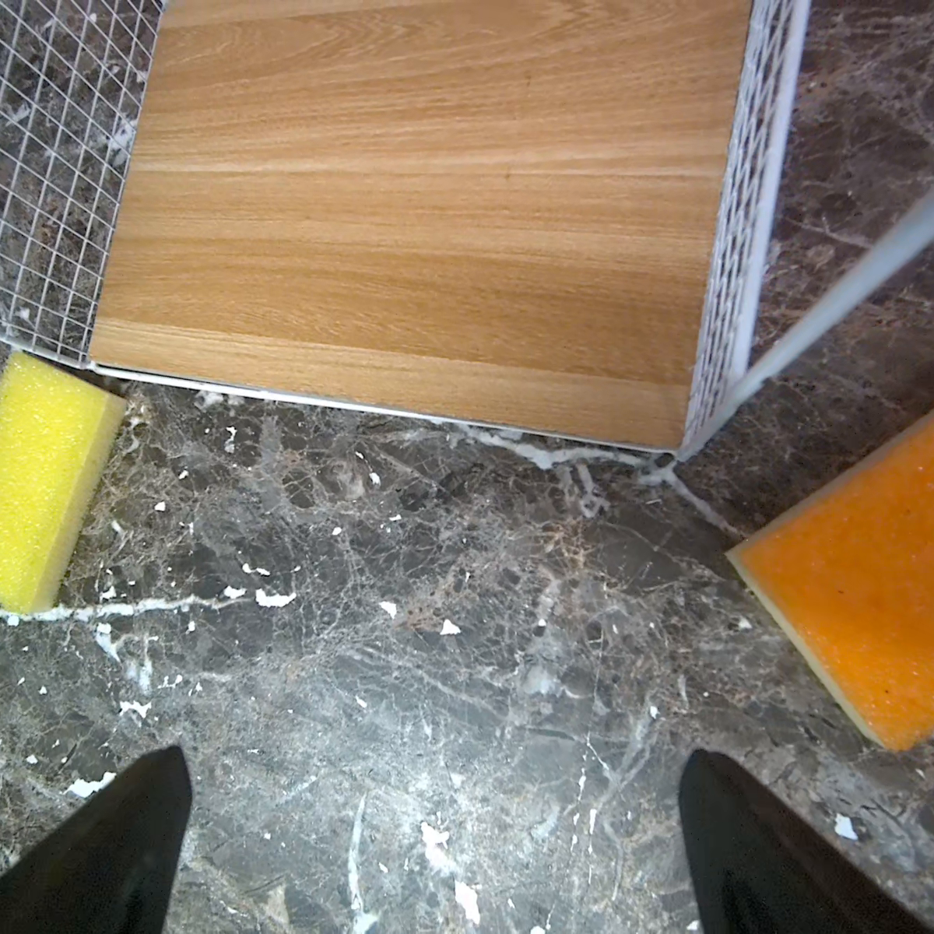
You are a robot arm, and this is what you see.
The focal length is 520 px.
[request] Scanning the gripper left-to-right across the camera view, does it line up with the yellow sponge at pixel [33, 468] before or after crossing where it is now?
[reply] Before
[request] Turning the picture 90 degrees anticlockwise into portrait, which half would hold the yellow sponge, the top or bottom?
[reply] Bottom
